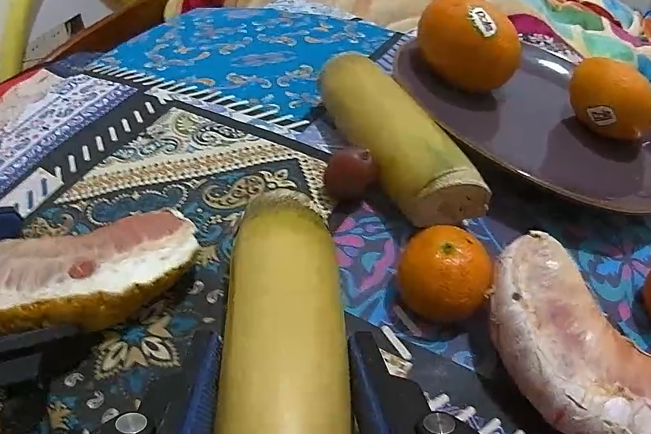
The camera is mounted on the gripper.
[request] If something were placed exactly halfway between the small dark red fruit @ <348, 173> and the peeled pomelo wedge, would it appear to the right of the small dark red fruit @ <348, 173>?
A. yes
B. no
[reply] A. yes
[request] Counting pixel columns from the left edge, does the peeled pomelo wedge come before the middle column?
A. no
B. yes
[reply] A. no
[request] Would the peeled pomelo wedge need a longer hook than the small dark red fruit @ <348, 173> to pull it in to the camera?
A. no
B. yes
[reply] A. no
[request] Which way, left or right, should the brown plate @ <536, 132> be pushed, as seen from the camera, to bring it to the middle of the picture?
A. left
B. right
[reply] A. left
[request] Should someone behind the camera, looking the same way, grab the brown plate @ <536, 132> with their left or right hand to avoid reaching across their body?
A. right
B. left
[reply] A. right
